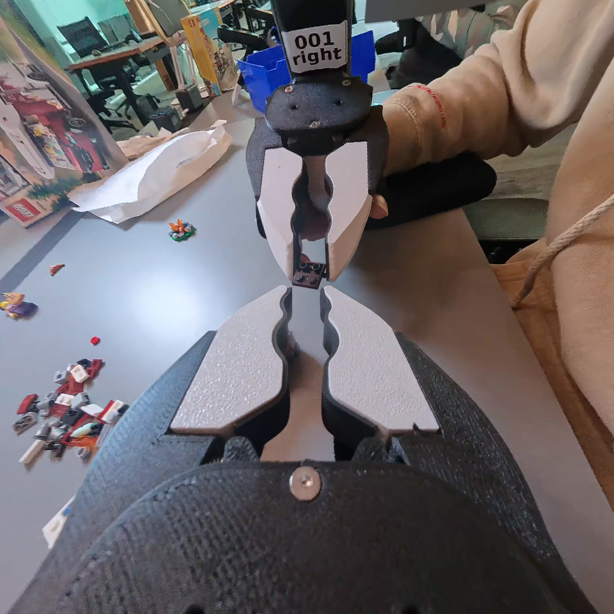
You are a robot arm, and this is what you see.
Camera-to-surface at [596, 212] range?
Estimated at 14.8 cm.

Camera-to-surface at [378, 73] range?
Estimated at 71.0 cm.

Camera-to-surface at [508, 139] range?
Estimated at 30.5 cm.

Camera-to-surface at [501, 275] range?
Estimated at 25.3 cm.

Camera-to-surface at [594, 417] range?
Estimated at 16.0 cm.

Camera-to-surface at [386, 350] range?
Estimated at 8.7 cm.

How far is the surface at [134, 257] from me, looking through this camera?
It's 33.7 cm away.

